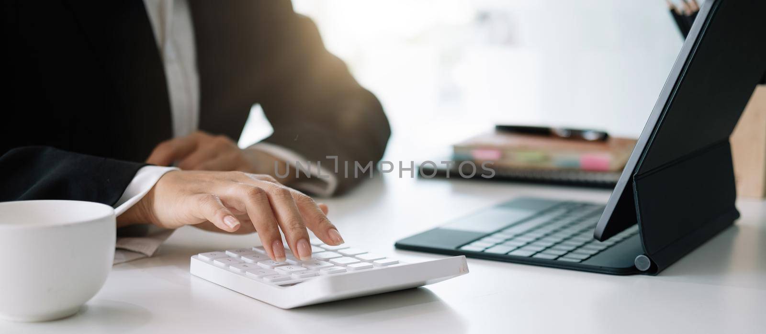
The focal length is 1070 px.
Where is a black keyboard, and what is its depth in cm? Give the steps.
Position in the image: (551, 236)
Edges: (458, 248), (637, 225)
Size in the image = sqrt((637 - 458)**2 + (248 - 225)**2) = 180 px
Physical size ~ 14.1 cm
Depth = focal length * physical size / size in the image = 1070 * 14.1 / 180 = 83.8 cm
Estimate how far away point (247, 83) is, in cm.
126.9
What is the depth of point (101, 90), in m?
1.023
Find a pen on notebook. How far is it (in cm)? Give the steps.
Position in the image: (556, 132)
Edges: (495, 127), (608, 136)
Size in the image = sqrt((608 - 495)**2 + (136 - 127)**2) = 113 px
Physical size ~ 13.0 cm
Depth = focal length * physical size / size in the image = 1070 * 13.0 / 113 = 123.1 cm
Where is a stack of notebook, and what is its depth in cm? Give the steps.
Position in the image: (538, 159)
Edges: (421, 164), (627, 159)
Size in the image = sqrt((627 - 421)**2 + (164 - 159)**2) = 206 px
Physical size ~ 22.3 cm
Depth = focal length * physical size / size in the image = 1070 * 22.3 / 206 = 115.8 cm
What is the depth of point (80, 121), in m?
1.013
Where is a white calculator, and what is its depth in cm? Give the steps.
Position in the image: (318, 274)
Edges: (191, 272), (467, 272)
Size in the image = 467 - 191 = 276 px
Physical size ~ 17.9 cm
Depth = focal length * physical size / size in the image = 1070 * 17.9 / 276 = 69.4 cm
